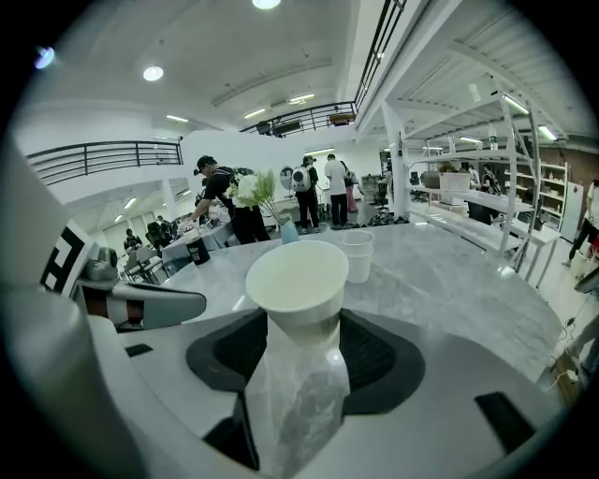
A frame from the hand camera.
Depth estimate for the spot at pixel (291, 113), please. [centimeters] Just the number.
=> 383.7
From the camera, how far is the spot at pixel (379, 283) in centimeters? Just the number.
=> 27.9
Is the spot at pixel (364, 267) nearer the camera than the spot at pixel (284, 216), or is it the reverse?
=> spot at pixel (364, 267)
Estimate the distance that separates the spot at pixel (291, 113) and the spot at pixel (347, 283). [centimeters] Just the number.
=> 568.9
